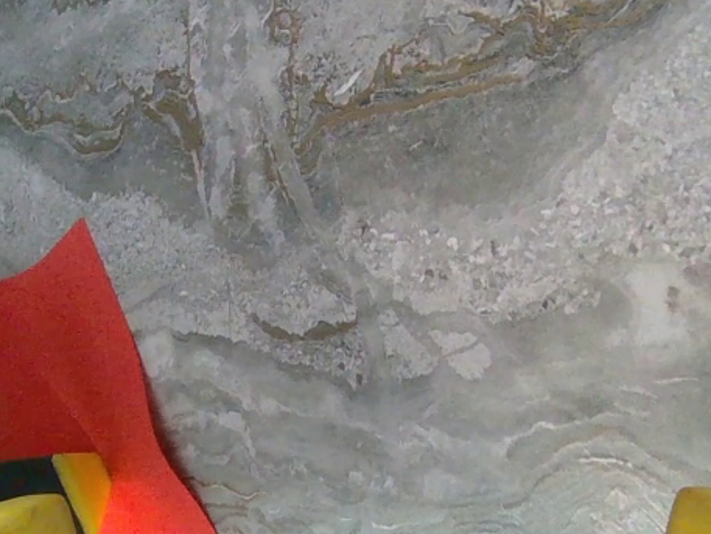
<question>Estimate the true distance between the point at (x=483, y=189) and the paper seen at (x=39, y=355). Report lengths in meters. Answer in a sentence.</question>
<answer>The direct distance between the point at (x=483, y=189) and the paper seen at (x=39, y=355) works out to 0.221 meters.</answer>
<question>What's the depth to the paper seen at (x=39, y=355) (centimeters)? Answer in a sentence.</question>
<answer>Relative to the camera, the paper seen at (x=39, y=355) sits at a depth of 27.1 centimeters.</answer>
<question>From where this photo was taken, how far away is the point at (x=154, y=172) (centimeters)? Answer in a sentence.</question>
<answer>The point at (x=154, y=172) has a depth from the camera of 21.2 centimeters.</answer>
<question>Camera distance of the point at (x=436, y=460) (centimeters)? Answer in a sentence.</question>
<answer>The distance between the lens and the point at (x=436, y=460) is 16.1 centimeters.</answer>
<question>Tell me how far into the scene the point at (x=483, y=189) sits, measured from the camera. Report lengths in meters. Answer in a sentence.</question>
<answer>From where the picture was taken, the point at (x=483, y=189) is about 0.145 meters away.</answer>
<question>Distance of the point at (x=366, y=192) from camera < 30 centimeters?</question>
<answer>Yes</answer>
